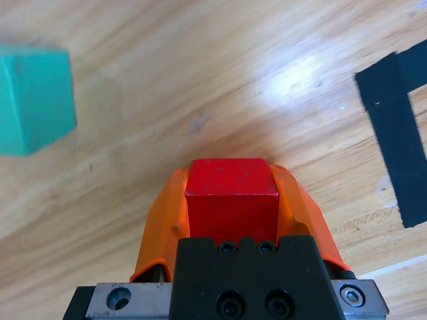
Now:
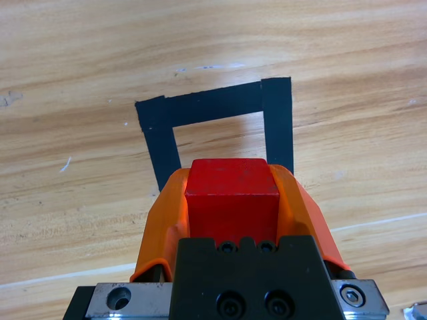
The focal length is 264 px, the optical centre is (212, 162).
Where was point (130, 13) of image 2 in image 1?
out of view
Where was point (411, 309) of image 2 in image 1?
out of view
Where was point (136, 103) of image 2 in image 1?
[355, 75]
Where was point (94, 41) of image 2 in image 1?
[294, 10]
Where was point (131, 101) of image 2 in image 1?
[348, 76]
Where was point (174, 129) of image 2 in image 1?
[410, 94]
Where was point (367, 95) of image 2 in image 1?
out of view
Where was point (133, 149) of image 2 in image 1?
[353, 137]
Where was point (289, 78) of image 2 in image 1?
out of view
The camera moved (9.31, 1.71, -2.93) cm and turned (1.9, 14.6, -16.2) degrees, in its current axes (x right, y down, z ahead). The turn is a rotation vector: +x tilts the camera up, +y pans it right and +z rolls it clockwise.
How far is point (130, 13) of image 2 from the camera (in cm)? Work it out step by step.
Match in image 1: out of view, so can't triangulate
Depth by eye ≈ 15.0 cm
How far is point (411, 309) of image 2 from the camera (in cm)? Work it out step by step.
Match in image 1: out of view, so can't triangulate
Depth by eye ≈ 26.9 cm
